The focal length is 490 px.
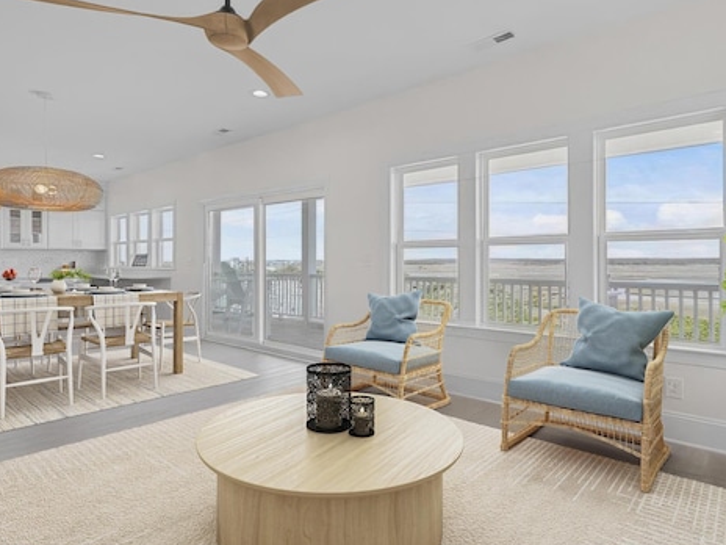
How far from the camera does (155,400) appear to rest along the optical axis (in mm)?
4110

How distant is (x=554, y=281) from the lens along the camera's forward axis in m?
3.68

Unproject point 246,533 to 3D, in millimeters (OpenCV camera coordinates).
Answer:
(-407, 916, 1827)

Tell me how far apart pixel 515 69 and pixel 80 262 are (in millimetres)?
9084

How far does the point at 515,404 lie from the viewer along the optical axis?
113 inches

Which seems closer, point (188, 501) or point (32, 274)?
point (188, 501)

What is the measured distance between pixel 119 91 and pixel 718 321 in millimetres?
5214

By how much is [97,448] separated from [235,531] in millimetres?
1651

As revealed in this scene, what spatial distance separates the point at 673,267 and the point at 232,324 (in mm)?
5561

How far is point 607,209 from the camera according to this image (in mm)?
3356

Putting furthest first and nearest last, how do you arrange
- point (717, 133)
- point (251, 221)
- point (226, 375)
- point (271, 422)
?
point (251, 221) > point (226, 375) > point (717, 133) > point (271, 422)

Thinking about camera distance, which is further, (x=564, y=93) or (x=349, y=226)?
(x=349, y=226)

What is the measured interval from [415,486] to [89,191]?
4.32 m

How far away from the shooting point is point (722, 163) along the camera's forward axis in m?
2.85

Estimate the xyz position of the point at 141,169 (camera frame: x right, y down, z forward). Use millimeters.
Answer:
(-3745, -1769, 8395)

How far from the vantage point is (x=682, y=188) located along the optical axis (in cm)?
304

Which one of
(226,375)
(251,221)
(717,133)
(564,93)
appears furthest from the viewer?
(251,221)

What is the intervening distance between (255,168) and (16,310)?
3160 millimetres

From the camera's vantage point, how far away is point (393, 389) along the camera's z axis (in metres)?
3.86

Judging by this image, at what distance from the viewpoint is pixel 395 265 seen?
4.71 meters

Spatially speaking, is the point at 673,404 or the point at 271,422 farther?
the point at 673,404

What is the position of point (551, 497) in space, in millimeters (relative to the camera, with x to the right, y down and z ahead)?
(910, 1069, 2368)

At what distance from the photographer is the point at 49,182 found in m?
4.39
